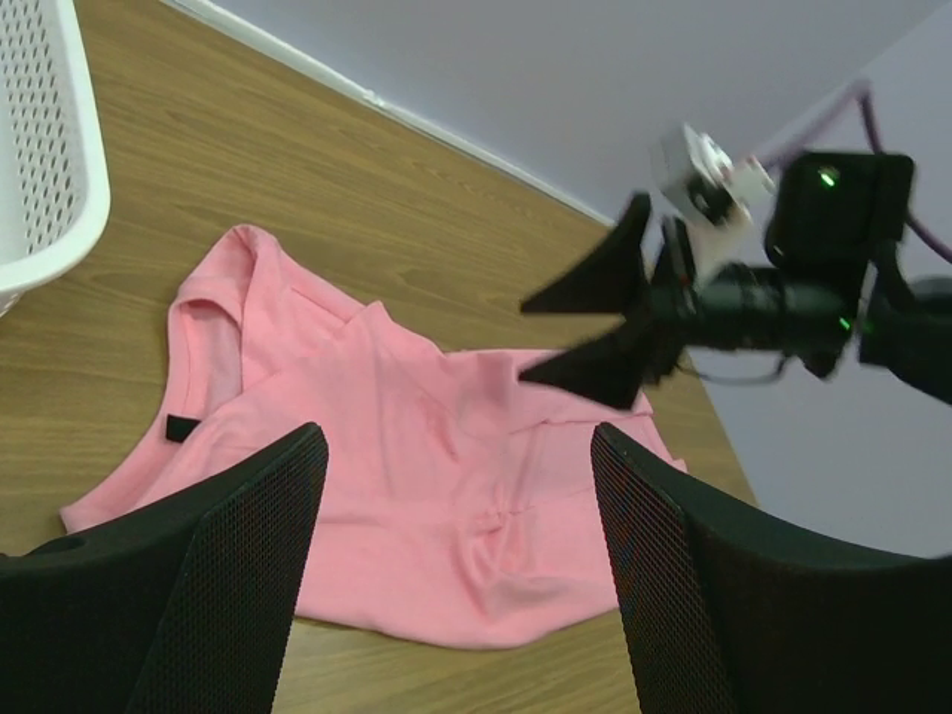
From the hand's current position, the white perforated basket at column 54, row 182 is to the left.
The forward offset of the white perforated basket from the gripper's fingertips along the gripper's axis is 175mm.
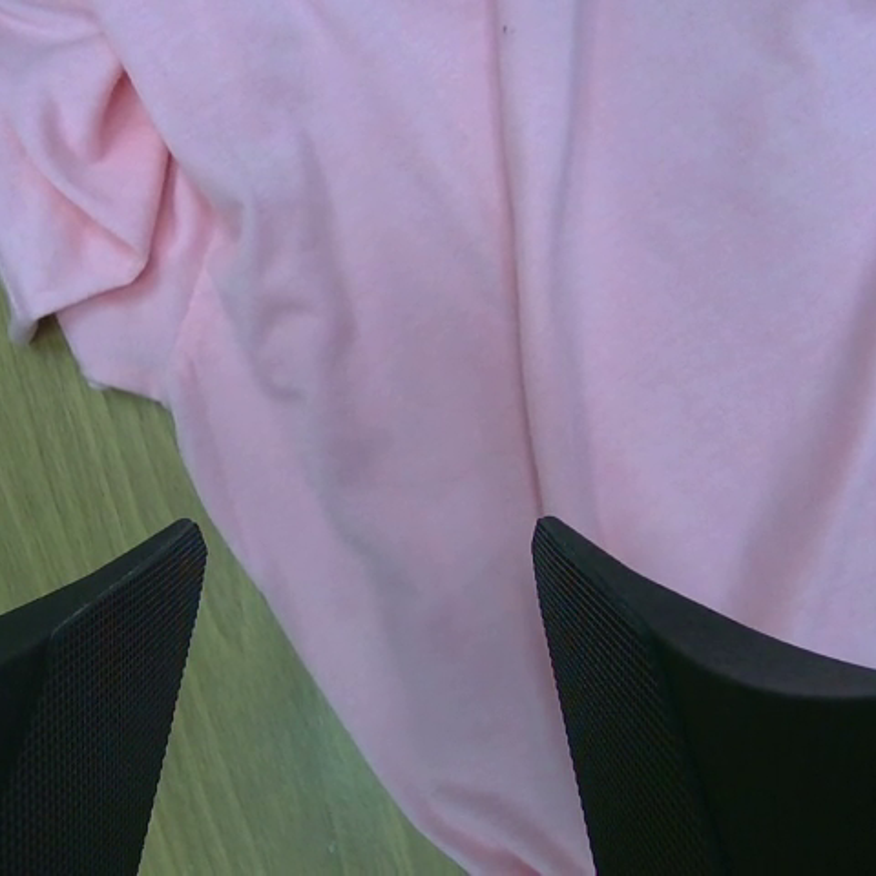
From the hand's current position, the t-shirt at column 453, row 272 is to the right.
The forward offset of the t-shirt from the gripper's fingertips along the gripper's axis is 98mm.
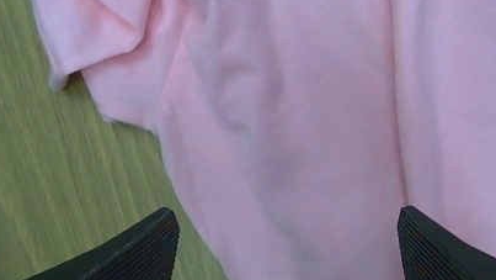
From the hand's current position, the t-shirt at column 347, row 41 is to the right.
The forward offset of the t-shirt from the gripper's fingertips along the gripper's axis is 98mm.
